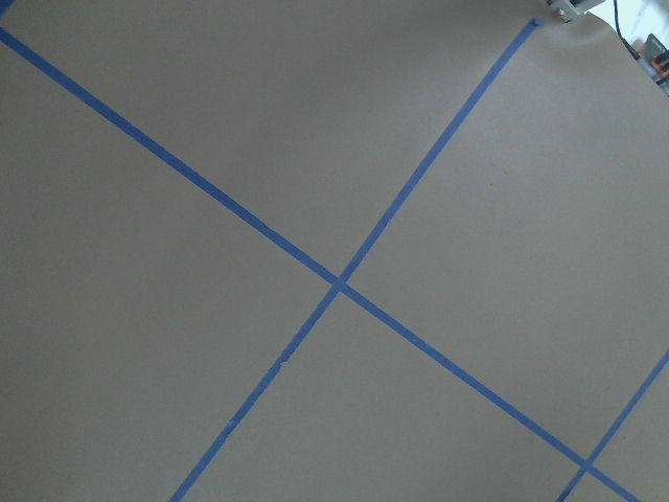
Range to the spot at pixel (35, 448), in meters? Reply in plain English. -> The camera sees the spot at pixel (35, 448) at a depth of 0.477 meters.
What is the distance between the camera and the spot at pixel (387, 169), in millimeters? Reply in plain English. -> Measured from the camera, the spot at pixel (387, 169) is 510 millimeters away.
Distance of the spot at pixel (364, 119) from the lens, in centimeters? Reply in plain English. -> The distance from the camera to the spot at pixel (364, 119) is 49.9 centimeters.
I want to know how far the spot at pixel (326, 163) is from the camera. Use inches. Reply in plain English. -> The spot at pixel (326, 163) is at a depth of 19.6 inches.
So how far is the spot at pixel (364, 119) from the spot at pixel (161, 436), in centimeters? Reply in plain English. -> The distance from the spot at pixel (364, 119) to the spot at pixel (161, 436) is 38.6 centimeters.
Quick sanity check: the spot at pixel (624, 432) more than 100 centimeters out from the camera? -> No.
